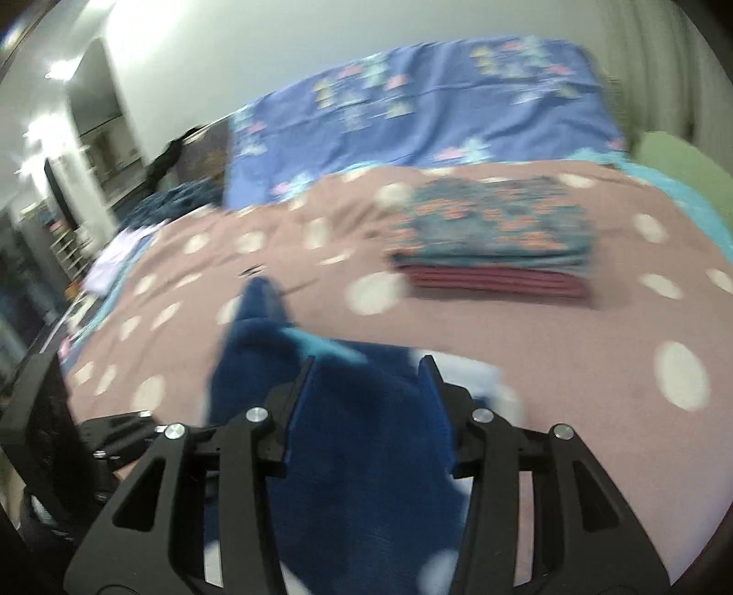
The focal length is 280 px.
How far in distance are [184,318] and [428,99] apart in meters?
0.924

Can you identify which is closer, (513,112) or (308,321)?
(308,321)

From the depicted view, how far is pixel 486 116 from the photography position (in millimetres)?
724

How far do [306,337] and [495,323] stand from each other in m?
0.164

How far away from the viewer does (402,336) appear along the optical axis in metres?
0.254

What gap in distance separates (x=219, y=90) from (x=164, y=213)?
2.259 ft

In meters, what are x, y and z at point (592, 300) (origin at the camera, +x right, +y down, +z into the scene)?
(0.232, 0.010, 0.220)

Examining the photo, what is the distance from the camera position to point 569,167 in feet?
1.590

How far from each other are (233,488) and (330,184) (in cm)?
69.6

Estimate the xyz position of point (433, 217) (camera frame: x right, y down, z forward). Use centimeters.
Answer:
(7.5, -8.1, 30.0)

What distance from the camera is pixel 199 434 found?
2.59 inches

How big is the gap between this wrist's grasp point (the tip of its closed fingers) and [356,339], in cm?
14.0

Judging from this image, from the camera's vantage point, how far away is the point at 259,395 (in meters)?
0.167

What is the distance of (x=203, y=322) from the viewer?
372 mm

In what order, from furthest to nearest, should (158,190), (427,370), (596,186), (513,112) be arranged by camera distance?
(158,190) > (513,112) > (596,186) > (427,370)

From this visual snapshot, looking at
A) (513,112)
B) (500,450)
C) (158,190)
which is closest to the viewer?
(500,450)

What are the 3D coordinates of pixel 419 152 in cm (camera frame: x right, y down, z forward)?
(17.2, -44.5, 82.0)

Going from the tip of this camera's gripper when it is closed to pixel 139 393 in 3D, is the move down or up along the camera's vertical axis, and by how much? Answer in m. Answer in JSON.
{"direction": "down", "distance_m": 0.115}

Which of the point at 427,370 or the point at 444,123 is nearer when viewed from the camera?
the point at 427,370

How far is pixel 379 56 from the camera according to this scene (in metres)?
0.750

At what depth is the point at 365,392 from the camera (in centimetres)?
16.6

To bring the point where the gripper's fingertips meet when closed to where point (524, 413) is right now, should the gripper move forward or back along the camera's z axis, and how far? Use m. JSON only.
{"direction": "forward", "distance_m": 0.035}

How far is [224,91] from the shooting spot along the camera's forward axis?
1.004m

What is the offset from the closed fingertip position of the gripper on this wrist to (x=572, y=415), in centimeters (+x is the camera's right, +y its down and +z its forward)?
(14.6, 5.3, 1.6)

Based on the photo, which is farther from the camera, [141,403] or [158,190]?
[158,190]

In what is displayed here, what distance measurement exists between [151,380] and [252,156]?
38.45 inches

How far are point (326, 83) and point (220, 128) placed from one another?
562 millimetres
